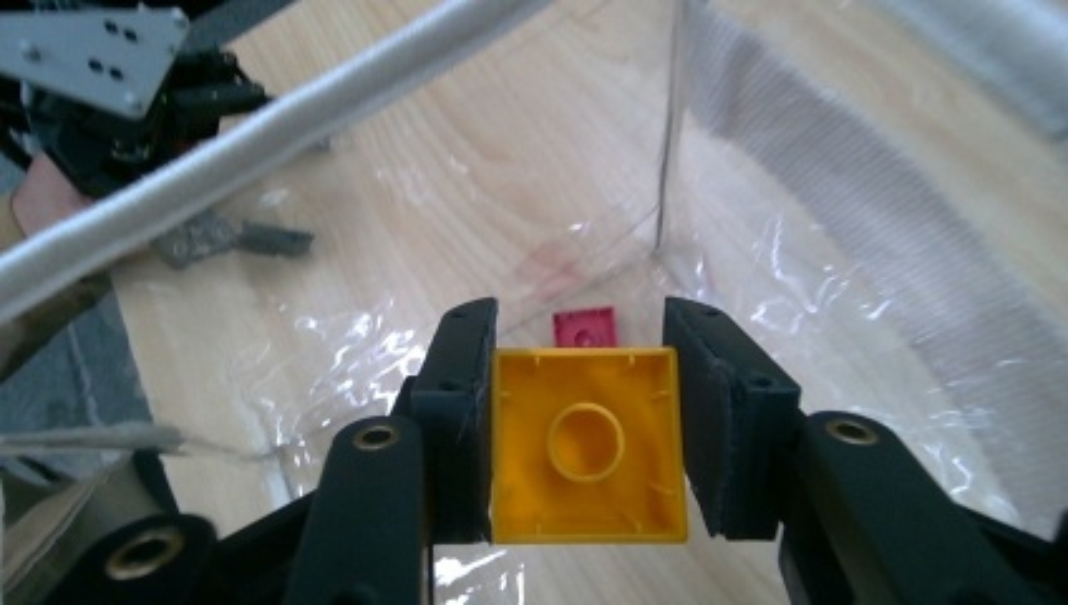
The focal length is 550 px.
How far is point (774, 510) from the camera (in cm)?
7.7
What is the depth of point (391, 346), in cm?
30.3
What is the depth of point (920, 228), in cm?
12.4
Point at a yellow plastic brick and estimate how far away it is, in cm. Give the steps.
Position in the image: (588, 434)
Opposite edges: (586, 348), (589, 539)
Apparent span = √((589 - 586)² + (539 - 348)²) = 191 px
Actual span ≈ 3.0 cm
Depth = focal length · actual span / apparent span = 550 · 3.0 / 191 = 8.6 cm
